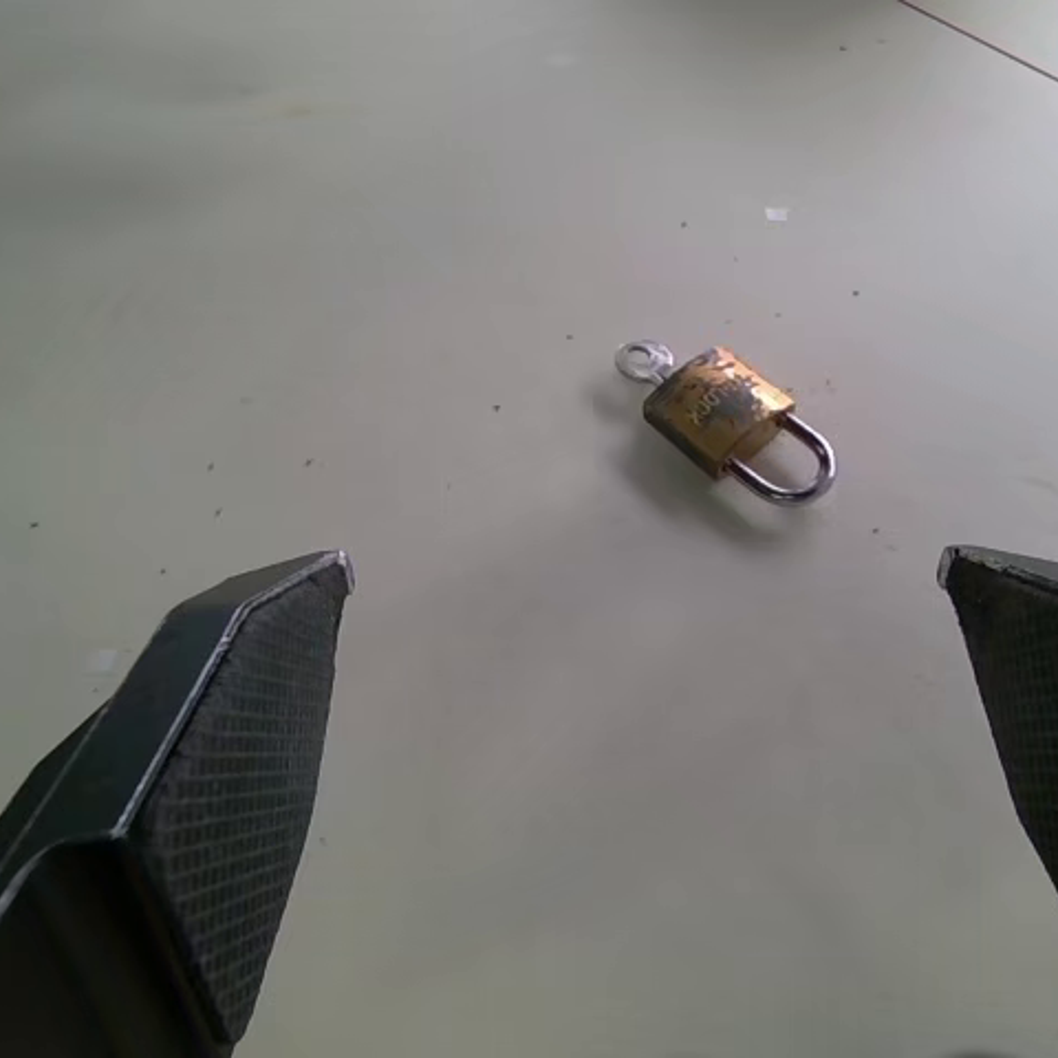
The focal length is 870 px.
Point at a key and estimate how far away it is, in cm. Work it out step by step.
Pixel: (642, 355)
Opposite edges: (616, 363), (673, 363)
Span in the image = 673 - 616 = 57 px
Real span ~ 1.4 cm
Distance from the camera = focal length * real span / span in the image = 870 * 1.4 / 57 = 21.4 cm
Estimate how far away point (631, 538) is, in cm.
18.3
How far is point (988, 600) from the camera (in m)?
0.09
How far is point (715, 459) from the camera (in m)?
0.19
